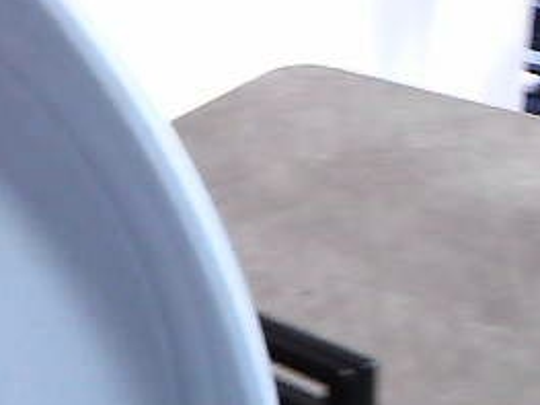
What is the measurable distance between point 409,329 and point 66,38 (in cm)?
53.8

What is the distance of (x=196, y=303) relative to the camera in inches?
5.00

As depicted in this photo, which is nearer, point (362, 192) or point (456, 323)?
point (456, 323)

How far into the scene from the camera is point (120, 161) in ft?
0.420

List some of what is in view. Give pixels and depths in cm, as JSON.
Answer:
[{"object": "rack", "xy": [329, 399], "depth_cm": 49.0}]

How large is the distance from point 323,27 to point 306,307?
55.6cm

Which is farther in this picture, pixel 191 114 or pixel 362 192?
pixel 191 114

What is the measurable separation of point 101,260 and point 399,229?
24.75 inches

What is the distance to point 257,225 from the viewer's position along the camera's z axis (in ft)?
2.531

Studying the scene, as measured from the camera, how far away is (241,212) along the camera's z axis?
790mm

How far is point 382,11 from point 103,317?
1.152 meters

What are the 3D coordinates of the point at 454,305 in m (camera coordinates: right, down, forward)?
(0.132, 0.073, 0.658)

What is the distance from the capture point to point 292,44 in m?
1.096

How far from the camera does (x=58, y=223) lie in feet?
0.463

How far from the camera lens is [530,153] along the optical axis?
2.829 feet

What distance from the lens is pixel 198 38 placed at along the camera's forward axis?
3.141ft

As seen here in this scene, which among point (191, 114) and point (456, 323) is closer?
point (456, 323)

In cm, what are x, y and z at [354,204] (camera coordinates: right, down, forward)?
(7.2, 0.2, 79.3)
